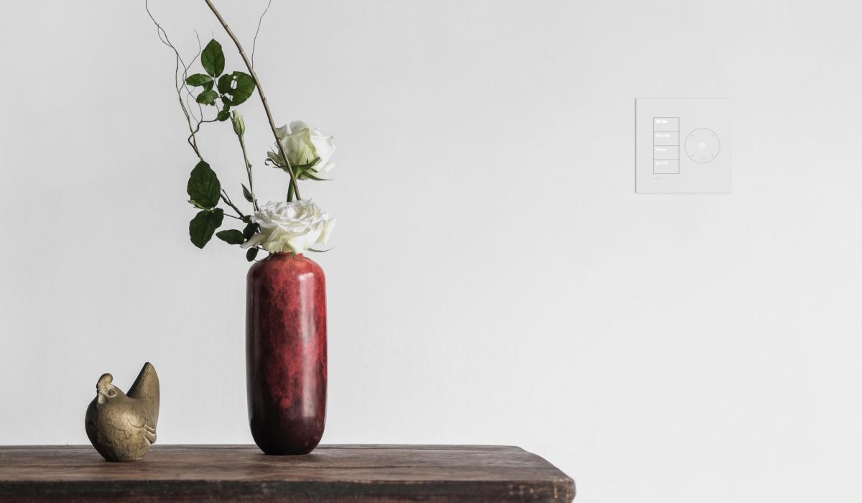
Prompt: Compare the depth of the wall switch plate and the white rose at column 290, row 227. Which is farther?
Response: The wall switch plate

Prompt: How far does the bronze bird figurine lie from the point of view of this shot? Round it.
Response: About 0.9 m

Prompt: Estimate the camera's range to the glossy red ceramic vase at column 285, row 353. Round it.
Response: About 0.9 m

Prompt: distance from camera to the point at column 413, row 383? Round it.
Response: About 1.2 m

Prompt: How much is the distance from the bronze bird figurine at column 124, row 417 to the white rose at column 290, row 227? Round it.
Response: About 0.2 m

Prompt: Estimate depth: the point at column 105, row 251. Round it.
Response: About 1.2 m

